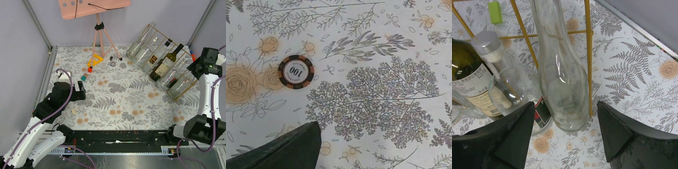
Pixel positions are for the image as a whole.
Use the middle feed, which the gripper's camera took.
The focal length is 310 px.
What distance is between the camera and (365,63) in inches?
14.39

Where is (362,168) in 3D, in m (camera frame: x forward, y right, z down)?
(0.345, 0.027, 0.094)

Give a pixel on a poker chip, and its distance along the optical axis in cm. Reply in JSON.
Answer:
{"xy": [295, 71], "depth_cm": 37.1}

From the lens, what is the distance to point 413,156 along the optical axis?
341 millimetres

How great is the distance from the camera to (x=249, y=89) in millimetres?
372

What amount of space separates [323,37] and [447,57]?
5.85 inches

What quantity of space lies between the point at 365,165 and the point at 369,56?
0.126 metres

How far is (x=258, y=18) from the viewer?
0.386m

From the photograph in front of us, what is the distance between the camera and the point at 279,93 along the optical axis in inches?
14.50

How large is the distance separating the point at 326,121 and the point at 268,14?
0.468 feet

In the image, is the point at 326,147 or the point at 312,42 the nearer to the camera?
the point at 326,147

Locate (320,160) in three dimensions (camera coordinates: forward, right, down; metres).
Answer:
(0.351, -0.019, 0.084)

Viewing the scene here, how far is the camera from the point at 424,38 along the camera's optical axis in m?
0.364

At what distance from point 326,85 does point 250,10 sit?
0.408ft

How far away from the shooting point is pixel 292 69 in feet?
1.220

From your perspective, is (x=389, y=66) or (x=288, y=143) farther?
(x=389, y=66)

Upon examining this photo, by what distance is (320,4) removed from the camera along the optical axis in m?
0.383

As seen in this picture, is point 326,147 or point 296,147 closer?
point 296,147
